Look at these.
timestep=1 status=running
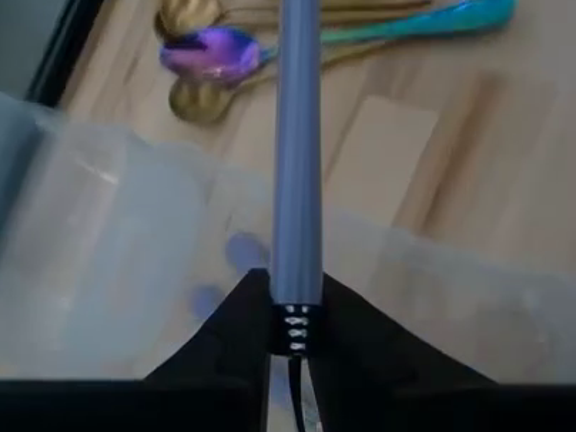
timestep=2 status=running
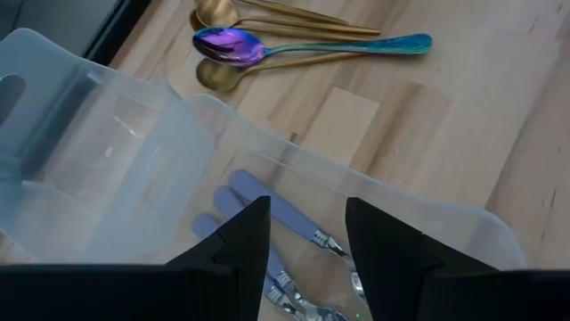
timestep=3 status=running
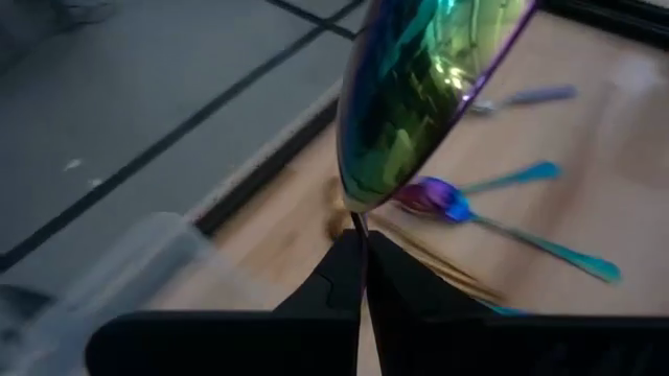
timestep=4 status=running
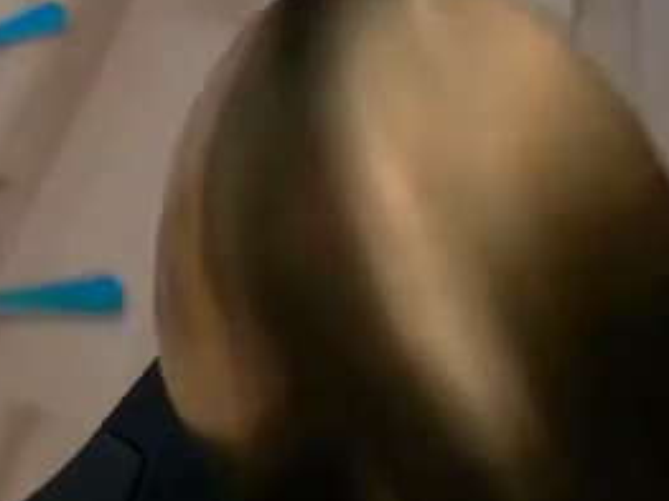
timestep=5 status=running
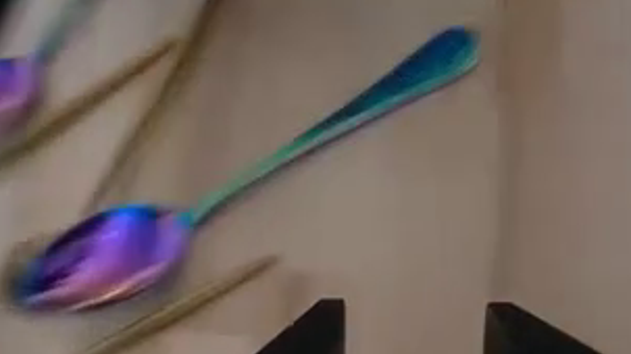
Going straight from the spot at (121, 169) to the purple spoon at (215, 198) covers 5 centimetres.
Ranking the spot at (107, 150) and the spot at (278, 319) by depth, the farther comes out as the spot at (107, 150).
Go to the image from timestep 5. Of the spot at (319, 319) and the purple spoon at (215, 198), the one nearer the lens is the spot at (319, 319).
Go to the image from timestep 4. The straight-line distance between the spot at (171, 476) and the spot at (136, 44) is 40 centimetres.
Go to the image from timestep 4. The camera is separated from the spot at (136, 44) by 43 centimetres.
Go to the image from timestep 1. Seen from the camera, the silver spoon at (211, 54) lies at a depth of 29 centimetres.
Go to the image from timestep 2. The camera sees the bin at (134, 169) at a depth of 28 centimetres.
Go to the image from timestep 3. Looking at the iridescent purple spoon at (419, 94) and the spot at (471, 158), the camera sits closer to the iridescent purple spoon at (419, 94).
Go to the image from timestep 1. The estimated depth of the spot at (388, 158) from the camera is 25 centimetres.
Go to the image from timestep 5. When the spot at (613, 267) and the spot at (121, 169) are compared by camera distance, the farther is the spot at (121, 169).
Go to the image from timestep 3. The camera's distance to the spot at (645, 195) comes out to 36 centimetres.
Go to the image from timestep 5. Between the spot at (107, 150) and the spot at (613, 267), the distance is 22 centimetres.
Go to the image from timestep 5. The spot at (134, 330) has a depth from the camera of 29 centimetres.
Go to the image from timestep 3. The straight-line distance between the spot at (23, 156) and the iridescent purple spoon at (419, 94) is 202 centimetres.
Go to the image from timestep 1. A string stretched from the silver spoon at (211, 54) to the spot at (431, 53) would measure 13 centimetres.
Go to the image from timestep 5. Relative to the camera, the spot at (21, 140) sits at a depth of 34 centimetres.
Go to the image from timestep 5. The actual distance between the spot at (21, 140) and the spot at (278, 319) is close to 17 centimetres.
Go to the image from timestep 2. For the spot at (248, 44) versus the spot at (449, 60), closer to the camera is the spot at (449, 60).
